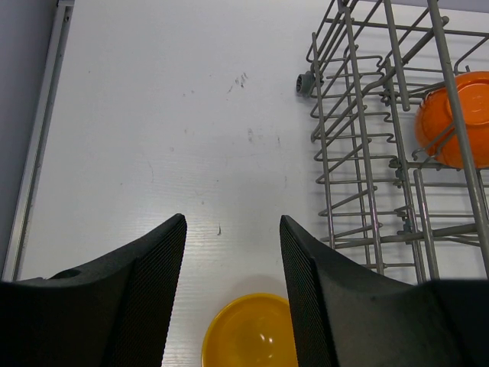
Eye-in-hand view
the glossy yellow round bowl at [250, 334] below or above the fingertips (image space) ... Below.
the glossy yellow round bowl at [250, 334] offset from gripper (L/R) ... 13mm to the right.
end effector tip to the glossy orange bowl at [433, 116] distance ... 319mm.
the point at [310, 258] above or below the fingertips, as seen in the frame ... Below.
